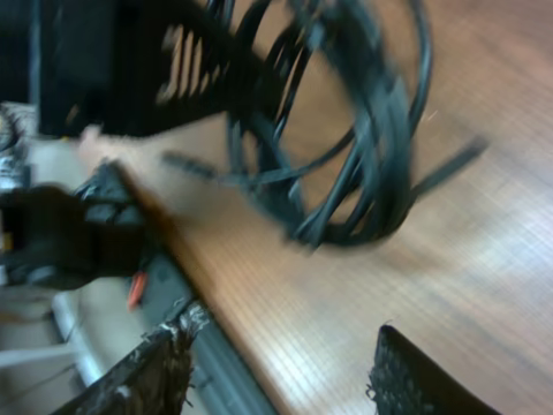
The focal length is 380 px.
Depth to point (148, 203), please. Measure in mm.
476 millimeters
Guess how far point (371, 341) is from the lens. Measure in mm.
311 millimeters
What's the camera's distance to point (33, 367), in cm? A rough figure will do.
195 centimeters
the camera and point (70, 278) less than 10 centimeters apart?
no
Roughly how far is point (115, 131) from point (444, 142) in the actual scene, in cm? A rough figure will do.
26 centimeters
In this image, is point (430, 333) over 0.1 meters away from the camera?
yes
